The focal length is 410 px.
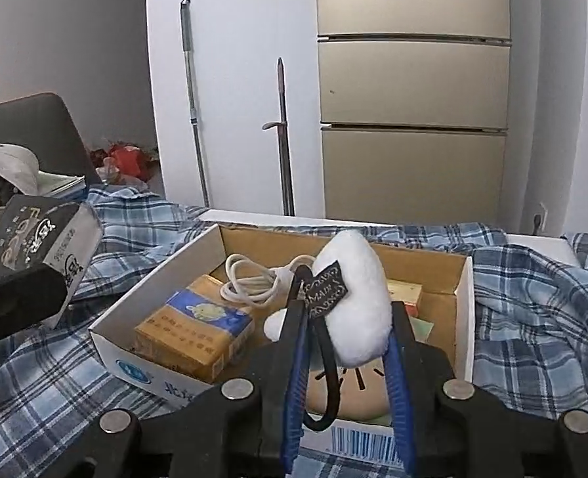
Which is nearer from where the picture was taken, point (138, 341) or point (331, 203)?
point (138, 341)

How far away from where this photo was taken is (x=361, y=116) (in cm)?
106.5

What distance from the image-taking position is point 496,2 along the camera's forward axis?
2.658 feet

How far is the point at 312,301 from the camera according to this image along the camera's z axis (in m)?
0.116

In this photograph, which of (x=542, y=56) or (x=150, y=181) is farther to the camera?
(x=150, y=181)

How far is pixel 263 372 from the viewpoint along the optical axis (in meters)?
0.090

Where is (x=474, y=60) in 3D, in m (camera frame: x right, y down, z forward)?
(0.463, -0.463, 0.902)

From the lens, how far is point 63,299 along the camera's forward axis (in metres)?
0.133

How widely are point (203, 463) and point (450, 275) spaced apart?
30.2 centimetres

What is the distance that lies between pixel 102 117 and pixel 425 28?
113.87 inches

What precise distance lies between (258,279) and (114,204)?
27.5 cm

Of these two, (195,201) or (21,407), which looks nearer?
(21,407)

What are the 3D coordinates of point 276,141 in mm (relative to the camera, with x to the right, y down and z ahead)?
(-79, -418, 1705)

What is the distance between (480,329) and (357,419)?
14.3 cm

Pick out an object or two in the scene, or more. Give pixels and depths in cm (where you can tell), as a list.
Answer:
- tissue pack (41, 240): 13.6 cm
- yellow pack (198, 335): 23.4 cm
- box (464, 316)
- white cable (254, 280)
- plush toy (359, 296): 11.0 cm

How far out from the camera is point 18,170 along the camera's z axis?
0.453 m

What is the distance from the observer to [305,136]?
1658mm

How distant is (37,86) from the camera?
2.304 metres
